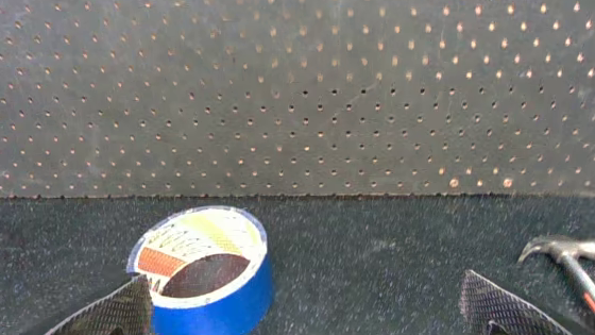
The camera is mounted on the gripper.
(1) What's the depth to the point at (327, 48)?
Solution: Around 0.296 meters.
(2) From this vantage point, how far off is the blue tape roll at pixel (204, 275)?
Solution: The camera is 0.277 meters from the blue tape roll at pixel (204, 275).
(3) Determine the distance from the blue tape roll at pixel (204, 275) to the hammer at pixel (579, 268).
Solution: 0.274 meters
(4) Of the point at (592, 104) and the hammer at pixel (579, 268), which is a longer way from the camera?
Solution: The farther one is the point at (592, 104).
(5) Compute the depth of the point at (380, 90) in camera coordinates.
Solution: The depth is 0.307 meters.
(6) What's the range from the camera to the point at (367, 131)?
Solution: The camera is 0.322 meters from the point at (367, 131).
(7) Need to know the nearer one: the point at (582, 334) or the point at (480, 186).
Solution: The point at (582, 334) is the nearer one.
